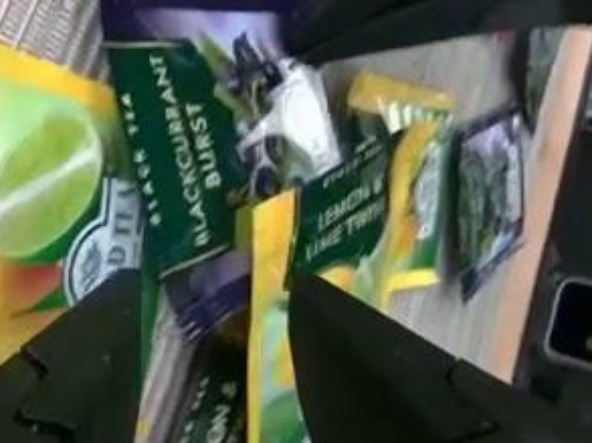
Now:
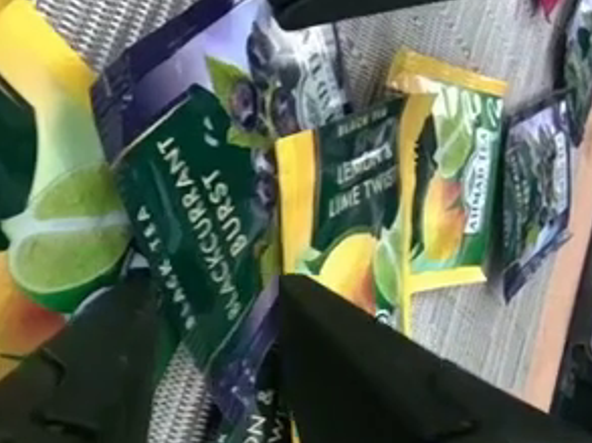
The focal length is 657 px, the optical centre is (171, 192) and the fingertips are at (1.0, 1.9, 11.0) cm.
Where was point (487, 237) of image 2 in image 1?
[441, 242]
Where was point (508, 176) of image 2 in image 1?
[462, 187]
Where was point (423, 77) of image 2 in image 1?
[381, 97]
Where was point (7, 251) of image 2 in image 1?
out of view
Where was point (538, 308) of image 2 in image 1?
[494, 309]
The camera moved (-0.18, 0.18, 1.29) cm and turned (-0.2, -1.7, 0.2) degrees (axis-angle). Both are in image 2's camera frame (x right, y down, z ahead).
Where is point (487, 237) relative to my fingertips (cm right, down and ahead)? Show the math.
Same point in image 1: (441, 242)
Lens distortion: small
With the camera's turn undone = (441, 242) rotated by (0.2, 1.7, -0.2) degrees = (464, 239)
Disparity in x = 464 - 487 = -23 px
Pixels from centre = 464 - 171 = 293 px
Depth = (focal length × move right - pixels from centre × move ahead) / disparity = (657 × (-0.18) - 293 × 1.29) / (-23) = (-118.26 - 377.97) / (-23) = -496.23 / (-23) = 21.6 cm
Right of the camera = (x - centre x) × depth / focal length = (487 - 171) × 21.6 / 657 = 10.4 cm
Down from the camera = (y - centre y) × depth / focal length = (237 - 192) × 21.6 / 657 = 1.5 cm
Offset = (right, down, depth) - fingertips = (10.4, 1.5, 21.6) - (1.0, 1.9, 11.0) = (9.4, -0.4, 10.6) cm
If I closed now, would that point be between the fingertips? no
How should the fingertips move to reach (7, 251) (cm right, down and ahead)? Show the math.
Same point in image 1: out of view, so can't triangulate
Depth by eye ≈ 9.1 cm
Right of the camera = (x - centre x) × depth / focal length = (7 - 171) × 9.1 / 657 = -2.3 cm
Down from the camera = (y - centre y) × depth / focal length = (251 - 192) × 9.1 / 657 = 0.8 cm
Offset = (right, down, depth) - fingertips = (-2.3, 0.8, 9.1) - (1.0, 1.9, 11.0) = (-3.3, -1.1, -1.9) cm
If I closed now, would that point be between the fingertips? maybe
